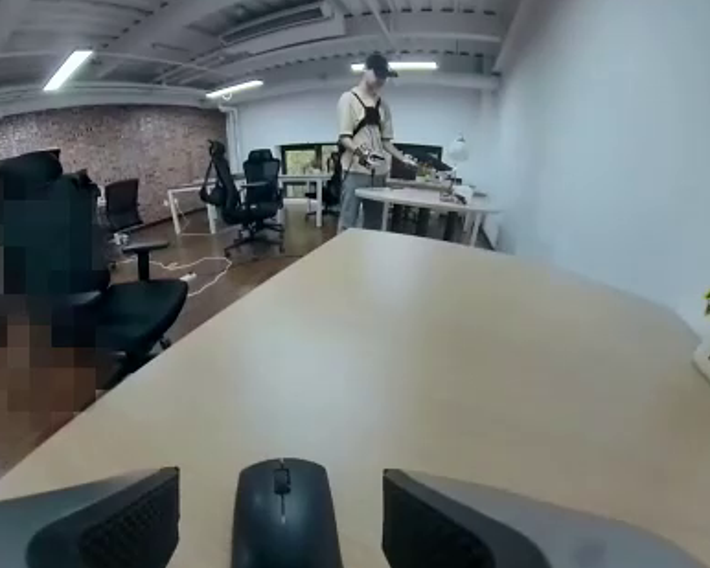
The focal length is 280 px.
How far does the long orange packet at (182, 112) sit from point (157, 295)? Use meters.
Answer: No long orange packet in view
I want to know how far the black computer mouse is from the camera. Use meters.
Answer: 0.090 m
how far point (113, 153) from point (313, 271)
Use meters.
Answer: 5.509 m
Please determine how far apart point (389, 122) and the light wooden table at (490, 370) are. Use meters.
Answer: 2.452 m
